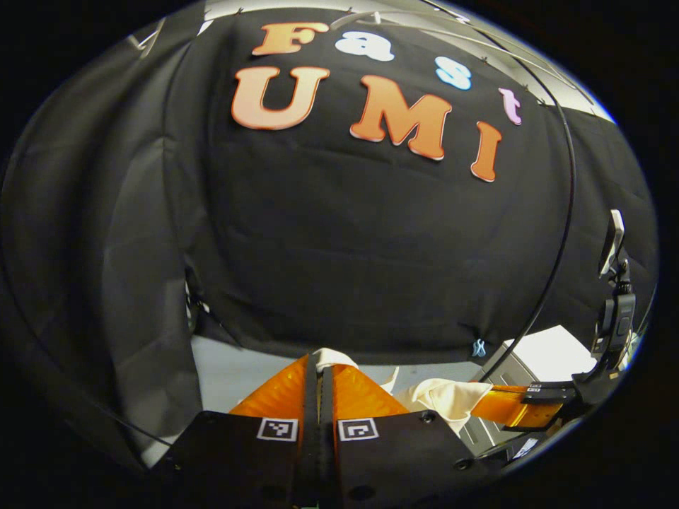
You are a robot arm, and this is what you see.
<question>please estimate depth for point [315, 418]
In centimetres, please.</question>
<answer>7.1 centimetres, roughly.</answer>
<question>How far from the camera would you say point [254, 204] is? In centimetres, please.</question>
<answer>The depth is 67.9 centimetres.</answer>
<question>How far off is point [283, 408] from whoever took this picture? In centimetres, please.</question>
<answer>7.7 centimetres from the camera.</answer>
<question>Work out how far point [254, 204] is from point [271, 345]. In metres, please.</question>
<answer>Just about 0.699 metres.</answer>
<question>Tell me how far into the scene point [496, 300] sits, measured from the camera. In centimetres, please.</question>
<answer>Point [496, 300] sits about 92.4 centimetres away.</answer>
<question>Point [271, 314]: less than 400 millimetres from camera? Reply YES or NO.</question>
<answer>NO</answer>
